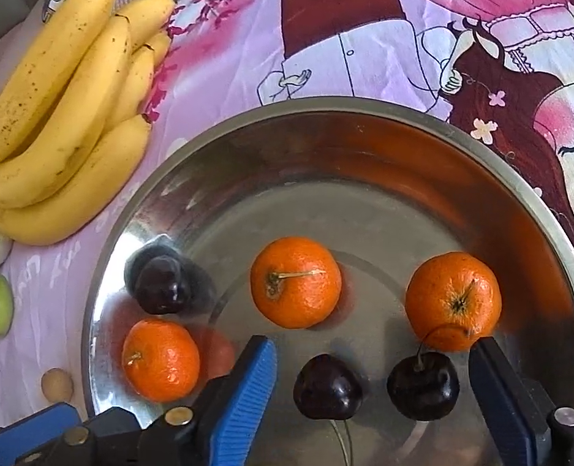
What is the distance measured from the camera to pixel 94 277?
0.183m

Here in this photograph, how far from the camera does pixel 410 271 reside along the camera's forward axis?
0.154 metres

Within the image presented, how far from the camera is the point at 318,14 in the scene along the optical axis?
8.76 inches

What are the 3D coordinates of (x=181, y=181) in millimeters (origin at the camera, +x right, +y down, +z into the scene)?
(-54, -25, 183)

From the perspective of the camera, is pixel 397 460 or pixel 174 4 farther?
pixel 174 4

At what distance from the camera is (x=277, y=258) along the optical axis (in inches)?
5.71

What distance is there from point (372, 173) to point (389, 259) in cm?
4.0

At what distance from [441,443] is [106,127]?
0.265m

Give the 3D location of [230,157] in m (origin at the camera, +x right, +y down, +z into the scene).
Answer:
(-0.029, -0.036, 0.180)

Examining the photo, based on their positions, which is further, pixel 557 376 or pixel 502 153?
pixel 502 153

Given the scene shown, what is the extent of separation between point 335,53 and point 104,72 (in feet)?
0.473

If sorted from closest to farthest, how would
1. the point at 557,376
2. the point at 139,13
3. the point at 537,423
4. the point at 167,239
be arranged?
the point at 537,423 < the point at 557,376 < the point at 167,239 < the point at 139,13

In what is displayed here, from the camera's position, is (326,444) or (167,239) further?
(167,239)

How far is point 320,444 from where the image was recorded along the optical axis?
148 millimetres

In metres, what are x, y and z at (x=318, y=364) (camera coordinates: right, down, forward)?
(0.011, 0.052, 0.144)

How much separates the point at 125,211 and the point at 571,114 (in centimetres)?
22.9

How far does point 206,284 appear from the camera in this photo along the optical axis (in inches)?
7.52

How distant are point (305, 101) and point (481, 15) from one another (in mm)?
128

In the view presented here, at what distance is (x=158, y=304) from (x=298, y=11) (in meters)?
0.205

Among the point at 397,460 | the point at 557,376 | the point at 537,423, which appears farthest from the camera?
the point at 397,460

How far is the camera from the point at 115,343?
0.599 ft

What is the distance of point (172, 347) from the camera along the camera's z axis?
0.161 meters

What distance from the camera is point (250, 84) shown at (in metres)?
0.223
